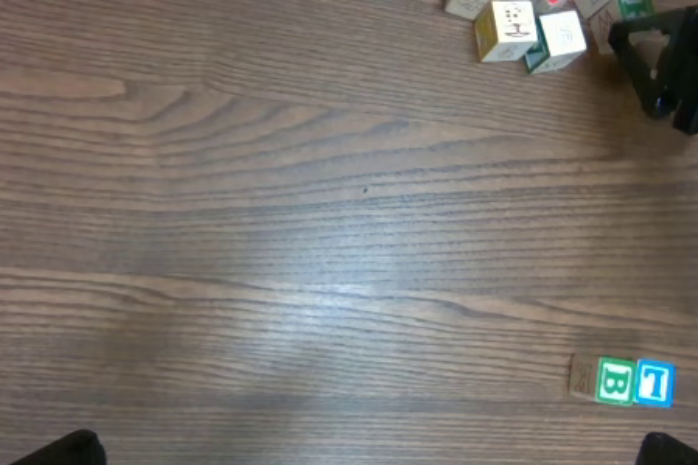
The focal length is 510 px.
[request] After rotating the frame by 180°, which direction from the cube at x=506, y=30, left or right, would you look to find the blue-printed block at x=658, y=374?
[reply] left
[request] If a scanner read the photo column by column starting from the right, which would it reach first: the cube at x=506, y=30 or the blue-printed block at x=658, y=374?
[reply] the blue-printed block
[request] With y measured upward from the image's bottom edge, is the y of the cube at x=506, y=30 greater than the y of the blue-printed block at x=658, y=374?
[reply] yes
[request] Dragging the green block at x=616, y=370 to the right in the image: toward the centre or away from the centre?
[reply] away from the centre
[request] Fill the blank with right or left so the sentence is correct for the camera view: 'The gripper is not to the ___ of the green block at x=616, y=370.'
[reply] right
